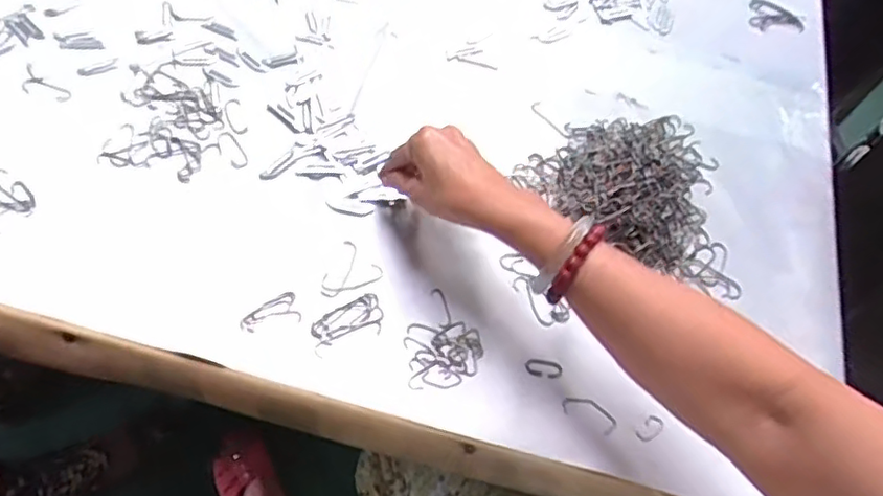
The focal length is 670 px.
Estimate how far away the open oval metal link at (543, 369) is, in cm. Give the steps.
Opposite edges: (524, 366), (562, 371)
Real size ≈ 3.0 cm
Size in pixels = √((562 − 524)² + (371 − 366)²) = 38 px
Depth = focal length × real size / size in pixels = 670 × 3.0 / 38 = 52.9 cm
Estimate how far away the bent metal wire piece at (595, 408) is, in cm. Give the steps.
Opposite edges: (563, 398), (616, 428)
Real size ≈ 4.6 cm
Size in pixels = √((616 − 563)² + (428 − 398)²) = 61 px
Depth = focal length × real size / size in pixels = 670 × 4.6 / 61 = 50.5 cm
